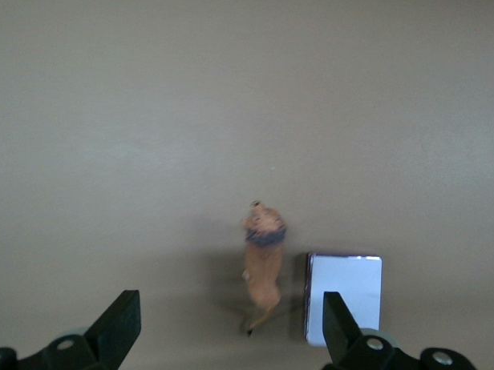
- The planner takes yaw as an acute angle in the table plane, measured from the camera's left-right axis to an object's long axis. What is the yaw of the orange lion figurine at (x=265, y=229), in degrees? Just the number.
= 89
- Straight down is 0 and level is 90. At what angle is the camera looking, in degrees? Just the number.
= 6
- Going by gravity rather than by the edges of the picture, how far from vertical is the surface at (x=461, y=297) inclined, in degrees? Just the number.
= 90
